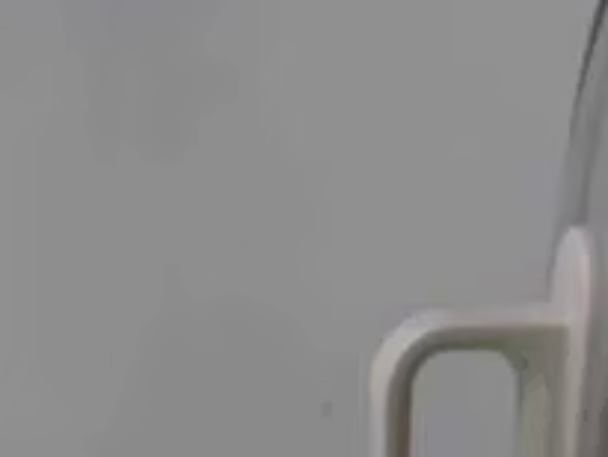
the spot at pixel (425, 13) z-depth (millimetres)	546
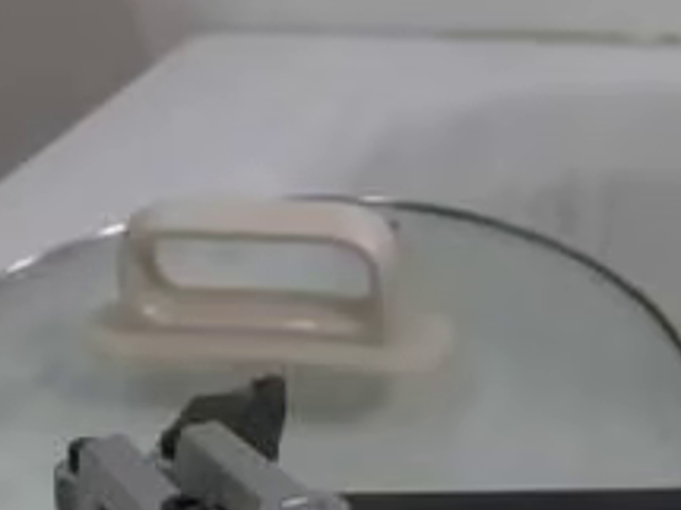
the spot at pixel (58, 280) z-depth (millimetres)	434
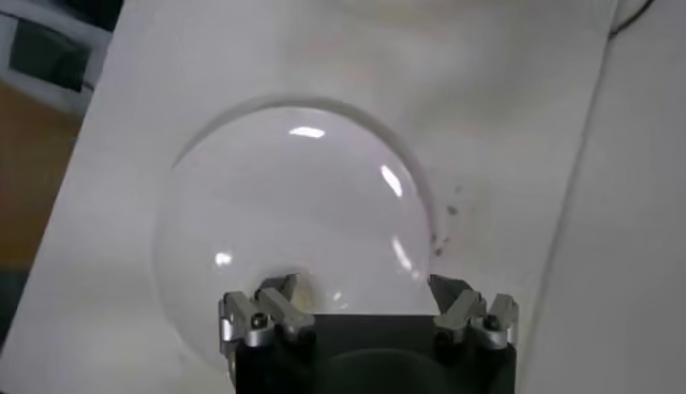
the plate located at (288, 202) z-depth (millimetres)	422
